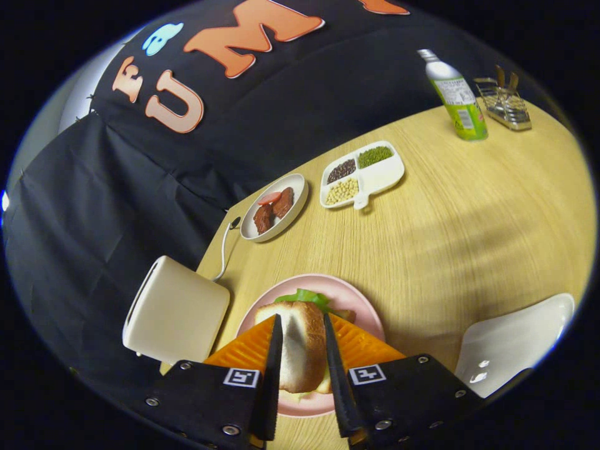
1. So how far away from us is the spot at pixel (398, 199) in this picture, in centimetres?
Depth: 25.8 cm.
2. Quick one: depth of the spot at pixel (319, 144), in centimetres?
Close to 63.4 cm.
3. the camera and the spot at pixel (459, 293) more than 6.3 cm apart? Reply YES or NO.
YES
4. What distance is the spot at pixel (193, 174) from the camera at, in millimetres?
Roughly 951 mm from the viewpoint.
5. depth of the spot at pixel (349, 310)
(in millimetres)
Close to 175 mm.
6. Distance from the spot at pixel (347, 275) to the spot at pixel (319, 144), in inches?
That's roughly 21.7 in.
